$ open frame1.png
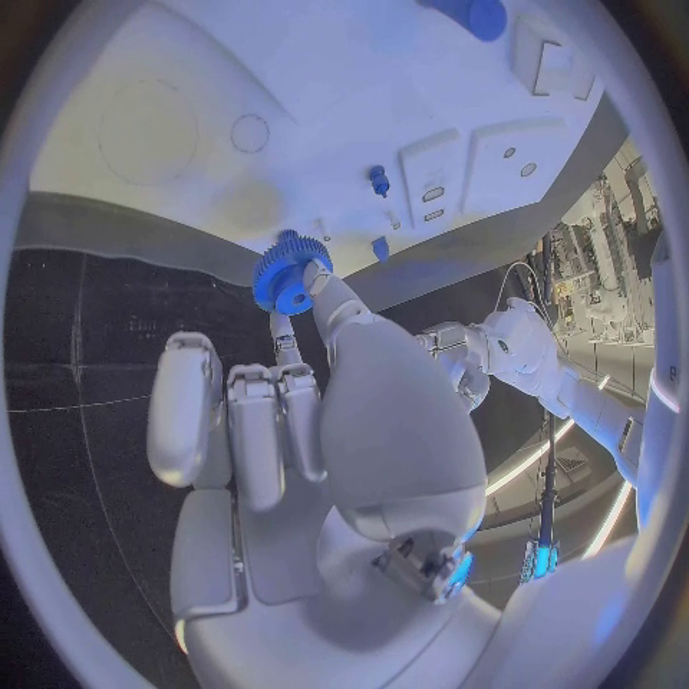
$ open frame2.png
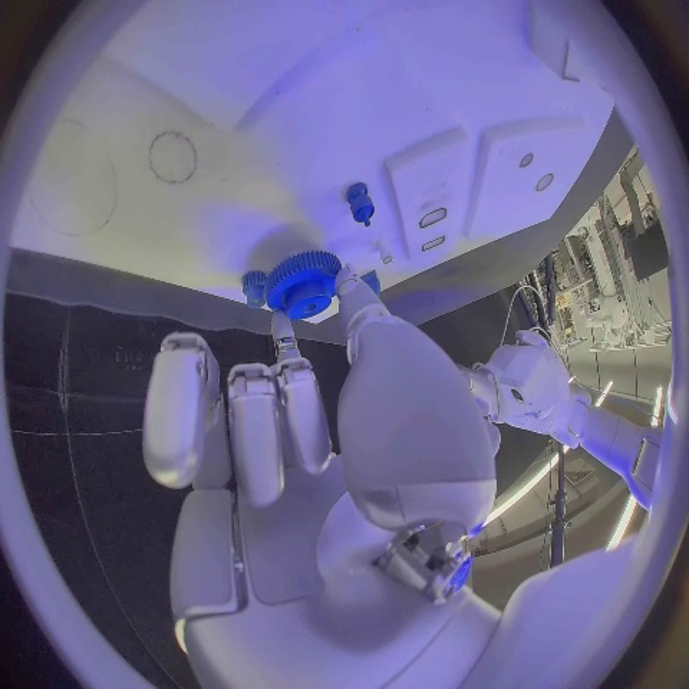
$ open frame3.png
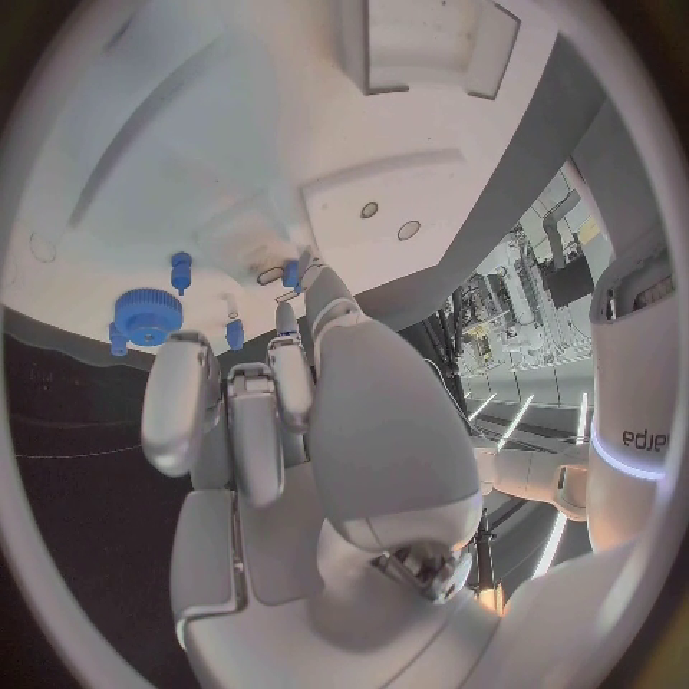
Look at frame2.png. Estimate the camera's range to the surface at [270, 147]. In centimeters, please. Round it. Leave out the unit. 7
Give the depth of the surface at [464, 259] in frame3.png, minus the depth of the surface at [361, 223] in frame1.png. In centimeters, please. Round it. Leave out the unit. 6
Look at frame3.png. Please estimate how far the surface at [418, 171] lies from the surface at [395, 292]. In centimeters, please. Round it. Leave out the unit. 21
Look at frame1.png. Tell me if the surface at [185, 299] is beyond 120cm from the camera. no
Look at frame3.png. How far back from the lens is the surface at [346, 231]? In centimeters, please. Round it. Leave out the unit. 13
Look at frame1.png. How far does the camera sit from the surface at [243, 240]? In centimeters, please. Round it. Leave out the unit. 17
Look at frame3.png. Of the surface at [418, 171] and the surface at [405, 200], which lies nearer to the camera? surface at [418, 171]
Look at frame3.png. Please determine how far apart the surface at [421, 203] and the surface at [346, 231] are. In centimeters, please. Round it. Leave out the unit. 6
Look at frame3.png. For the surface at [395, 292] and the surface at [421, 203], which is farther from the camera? surface at [395, 292]
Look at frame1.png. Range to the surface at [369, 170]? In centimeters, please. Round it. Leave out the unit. 13
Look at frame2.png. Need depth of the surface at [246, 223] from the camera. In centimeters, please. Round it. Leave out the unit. 10
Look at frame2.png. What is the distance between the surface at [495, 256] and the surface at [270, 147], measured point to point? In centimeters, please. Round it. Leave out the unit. 34
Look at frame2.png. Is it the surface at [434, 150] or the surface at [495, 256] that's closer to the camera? surface at [434, 150]
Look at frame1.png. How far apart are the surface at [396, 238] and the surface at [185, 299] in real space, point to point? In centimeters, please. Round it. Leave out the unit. 65
